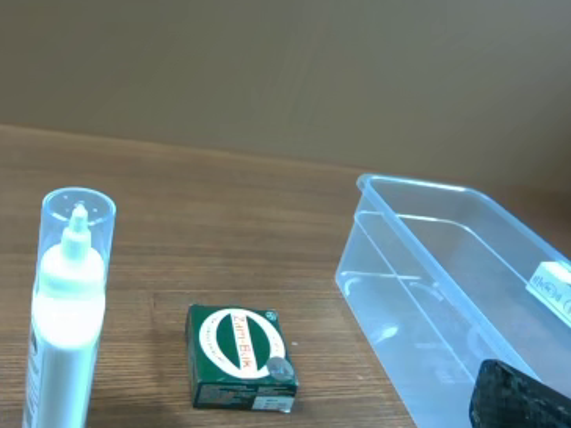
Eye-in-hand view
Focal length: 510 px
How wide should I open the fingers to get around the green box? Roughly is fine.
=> 6 centimeters.
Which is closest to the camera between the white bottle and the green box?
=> The white bottle.
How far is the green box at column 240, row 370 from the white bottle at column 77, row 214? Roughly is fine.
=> 15 centimeters.
